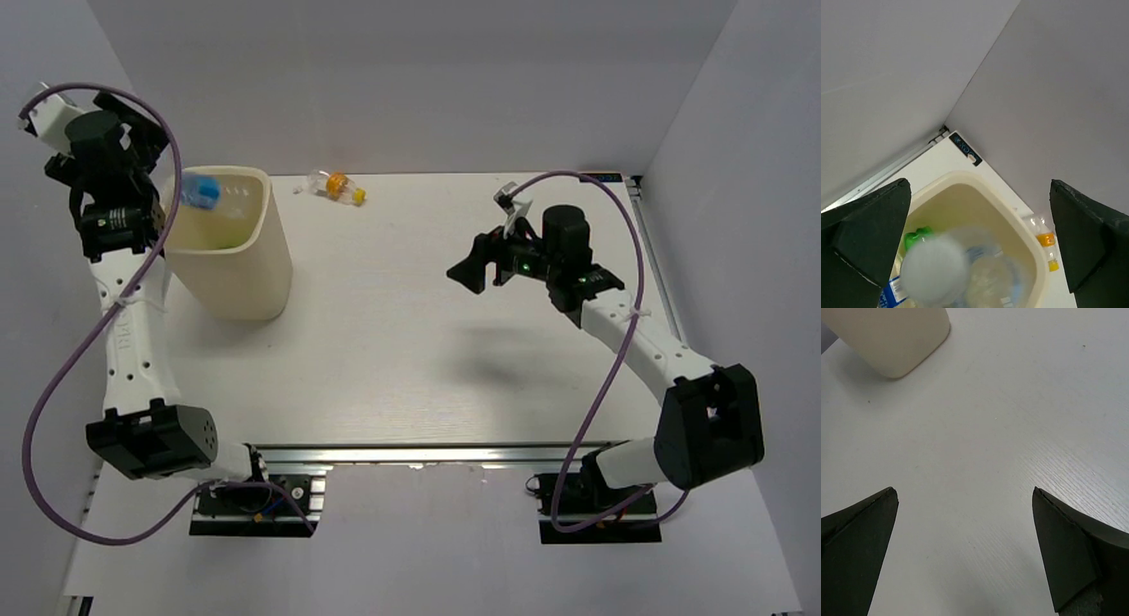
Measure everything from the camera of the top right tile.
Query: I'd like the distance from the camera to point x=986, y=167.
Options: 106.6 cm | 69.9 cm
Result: 69.9 cm
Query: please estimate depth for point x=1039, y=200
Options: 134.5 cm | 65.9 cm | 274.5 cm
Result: 65.9 cm
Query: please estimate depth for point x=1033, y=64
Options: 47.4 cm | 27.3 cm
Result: 47.4 cm
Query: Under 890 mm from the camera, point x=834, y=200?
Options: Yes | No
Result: Yes
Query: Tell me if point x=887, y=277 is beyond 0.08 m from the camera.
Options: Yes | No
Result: Yes
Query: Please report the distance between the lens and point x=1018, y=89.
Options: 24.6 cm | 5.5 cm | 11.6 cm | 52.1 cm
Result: 52.1 cm
